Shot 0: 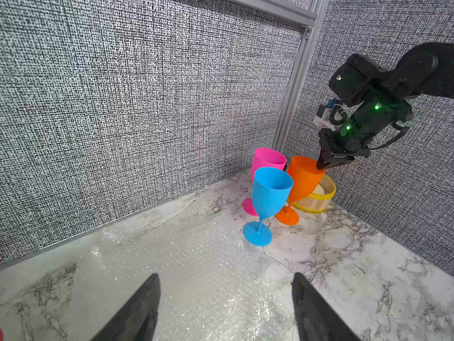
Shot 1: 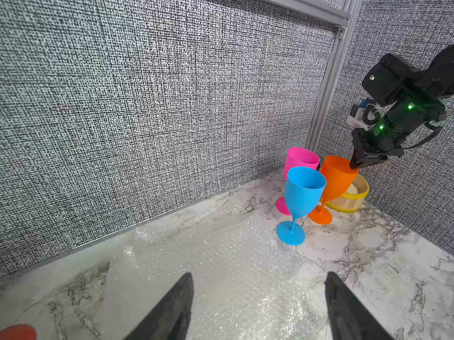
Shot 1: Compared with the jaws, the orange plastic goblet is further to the right in the image.
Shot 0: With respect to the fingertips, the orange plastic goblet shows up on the right side of the frame.
